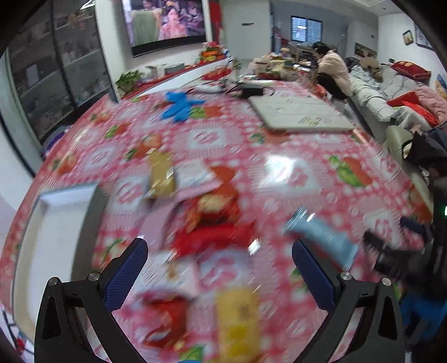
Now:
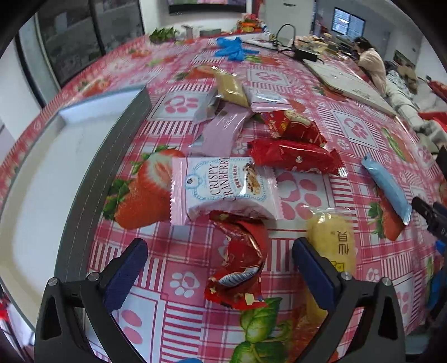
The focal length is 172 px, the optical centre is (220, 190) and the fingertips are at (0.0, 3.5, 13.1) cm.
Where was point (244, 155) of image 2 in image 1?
[171, 246]
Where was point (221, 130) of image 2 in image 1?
[153, 227]
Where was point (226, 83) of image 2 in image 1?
[158, 172]
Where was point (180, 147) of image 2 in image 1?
[129, 240]
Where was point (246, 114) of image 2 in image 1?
[172, 205]
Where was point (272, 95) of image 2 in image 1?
[197, 174]
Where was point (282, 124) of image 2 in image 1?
[197, 215]
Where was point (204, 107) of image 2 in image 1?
[145, 196]
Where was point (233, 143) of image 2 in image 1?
[164, 236]
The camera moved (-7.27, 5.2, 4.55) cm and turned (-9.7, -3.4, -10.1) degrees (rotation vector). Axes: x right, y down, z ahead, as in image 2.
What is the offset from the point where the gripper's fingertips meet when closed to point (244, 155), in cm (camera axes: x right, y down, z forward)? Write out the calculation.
In image 1: (171, 246)
Lens distortion: small
With the camera's turn undone = (171, 246) rotated by (9.7, 3.4, 10.1) degrees = (177, 207)
Disparity in x = 177 - 244 = -67 px
Pixels from centre = 177 - 220 = -43 px
Depth = (focal length · move right - pixels from centre · move ahead) / disparity = (172 · (-7.27) - (-43) · 4.55) / (-67) = (-1250.44 - (-195.65)) / (-67) = -1054.79 / (-67) = 15.7 cm
Right of the camera = (x - centre x) · depth / focal length = (244 - 220) · 15.7 / 172 = 2.2 cm
Down from the camera = (y - centre y) · depth / focal length = (155 - 190) · 15.7 / 172 = -3.2 cm
From the fingertips = (right, down, depth) - fingertips = (2.2, -3.2, 15.7) - (0.0, 3.5, 13.1) = (2.2, -6.7, 2.6) cm
Between the fingers? no
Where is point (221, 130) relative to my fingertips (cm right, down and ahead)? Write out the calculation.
In image 1: (153, 227)
Lens distortion: too large to triangulate
Depth ≈ 14.9 cm
Right of the camera ≈ 0.1 cm
Down from the camera ≈ -5.4 cm
From the fingertips = (right, down, depth) - fingertips = (0.1, -5.4, 14.9) - (0.0, 3.5, 13.1) = (0.1, -8.9, 1.8) cm
Between the fingers? no
